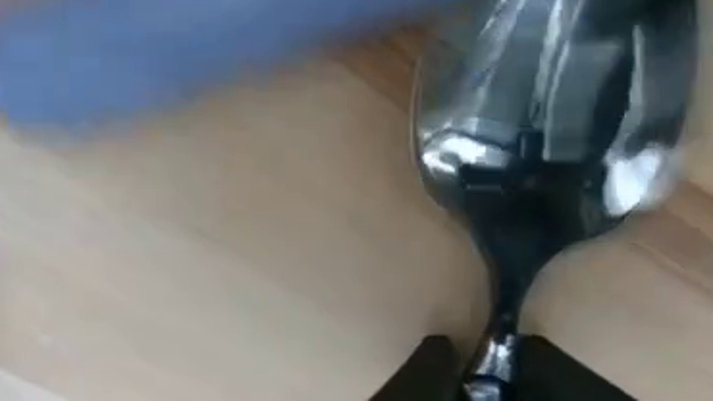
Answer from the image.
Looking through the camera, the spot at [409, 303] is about 10.0 centimeters away.
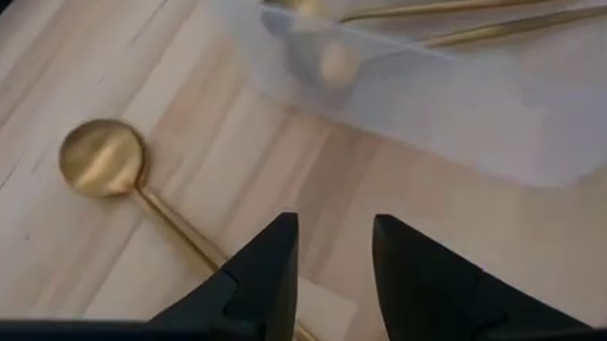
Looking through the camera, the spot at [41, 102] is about 26.4 centimeters away.
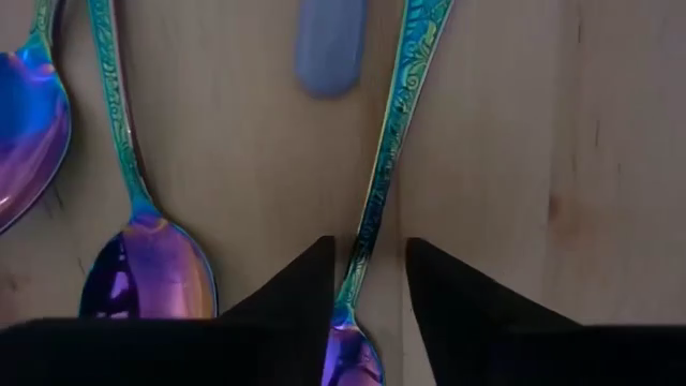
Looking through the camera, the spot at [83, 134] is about 10.3 centimeters away.
